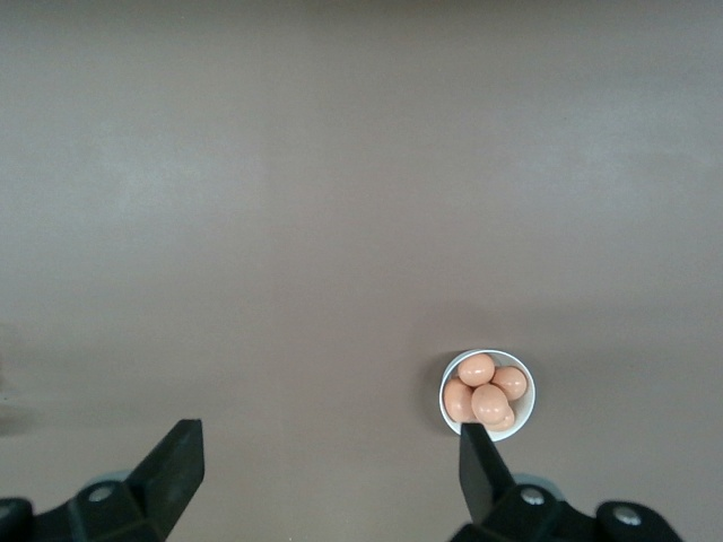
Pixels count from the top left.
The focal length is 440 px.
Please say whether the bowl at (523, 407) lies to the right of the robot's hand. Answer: Yes.
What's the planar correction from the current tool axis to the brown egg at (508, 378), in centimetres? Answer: 19.1 cm to the right, 11.3 cm down.
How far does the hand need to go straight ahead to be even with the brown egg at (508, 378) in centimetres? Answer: 35.8 cm.
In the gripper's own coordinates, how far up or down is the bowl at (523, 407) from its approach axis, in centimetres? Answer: 15.0 cm down.
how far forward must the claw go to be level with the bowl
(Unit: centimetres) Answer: 36.1 cm.
